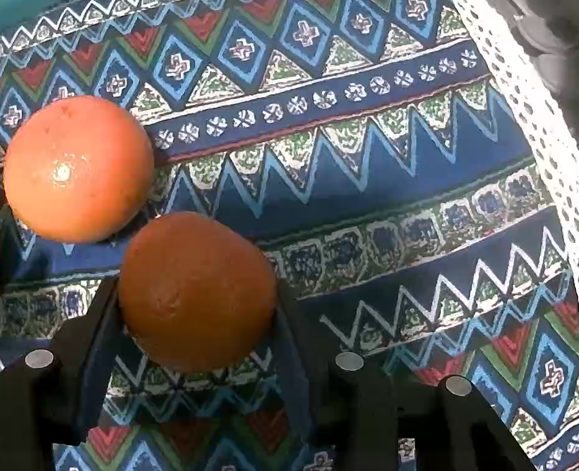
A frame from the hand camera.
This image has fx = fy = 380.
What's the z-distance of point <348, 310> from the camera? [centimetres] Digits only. 15.3
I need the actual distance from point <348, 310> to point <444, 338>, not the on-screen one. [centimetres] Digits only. 4.3
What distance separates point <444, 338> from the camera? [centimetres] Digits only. 14.6
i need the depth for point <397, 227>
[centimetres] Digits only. 16.3
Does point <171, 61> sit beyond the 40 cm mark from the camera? no
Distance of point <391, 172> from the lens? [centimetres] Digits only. 17.0
